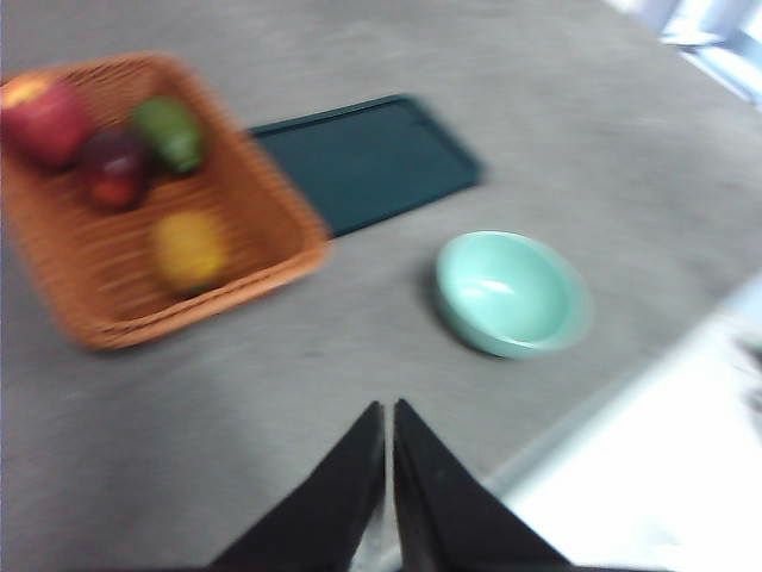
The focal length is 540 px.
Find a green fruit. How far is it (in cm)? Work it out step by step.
Pixel: (162, 119)
Edge pixels: (145, 100), (199, 162)
Apparent span = √((199 − 145)² + (162 − 100)²) = 82 px
Physical span ≈ 6.9 cm
Depth = focal length × physical span ÷ apparent span = 540 × 6.9 ÷ 82 = 45.4 cm
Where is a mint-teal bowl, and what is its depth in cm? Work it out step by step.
Pixel: (512, 298)
Edge pixels: (513, 234), (513, 358)
Apparent span = 358 − 234 = 124 px
Physical span ≈ 11.2 cm
Depth = focal length × physical span ÷ apparent span = 540 × 11.2 ÷ 124 = 48.8 cm
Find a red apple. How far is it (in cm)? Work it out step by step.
Pixel: (45, 122)
Edge pixels: (21, 149), (65, 82)
Apparent span = √((65 − 21)² + (149 − 82)²) = 80 px
Physical span ≈ 6.4 cm
Depth = focal length × physical span ÷ apparent span = 540 × 6.4 ÷ 80 = 43.2 cm
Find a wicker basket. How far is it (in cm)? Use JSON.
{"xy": [88, 256], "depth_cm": 42.5}
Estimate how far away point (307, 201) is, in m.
0.53
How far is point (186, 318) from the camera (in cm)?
36.1
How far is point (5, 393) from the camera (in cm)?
36.1
